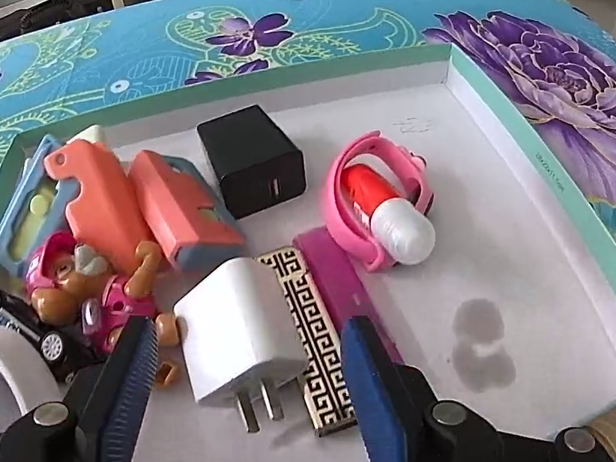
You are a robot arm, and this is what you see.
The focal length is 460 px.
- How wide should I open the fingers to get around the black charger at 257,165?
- Something like 1.6in.
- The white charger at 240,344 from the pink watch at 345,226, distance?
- Around 2.8in, point to point.
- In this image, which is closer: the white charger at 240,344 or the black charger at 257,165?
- The white charger is in front.
